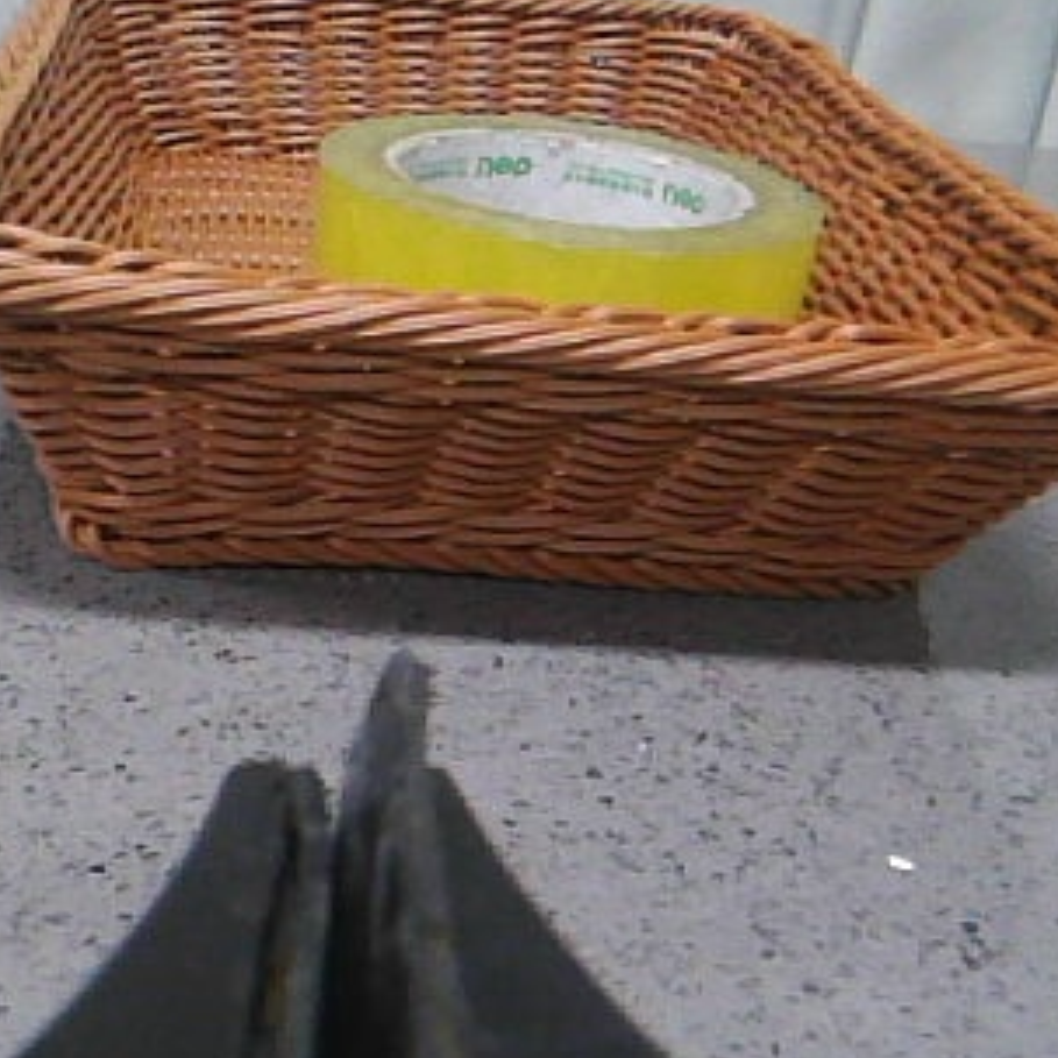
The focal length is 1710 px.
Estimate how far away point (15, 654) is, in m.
0.296
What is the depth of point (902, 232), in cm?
42.8
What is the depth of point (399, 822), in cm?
10.4
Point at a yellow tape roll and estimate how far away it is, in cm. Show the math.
Position in the image: (605, 246)
Endpoints: (318, 187), (819, 234)
Size in the image = √((819 − 318)² + (234 − 187)²) = 503 px
Actual size ≈ 10.5 cm
Distance from the camera = focal length × actual size ÷ size in the image = 1710 × 10.5 ÷ 503 = 35.7 cm
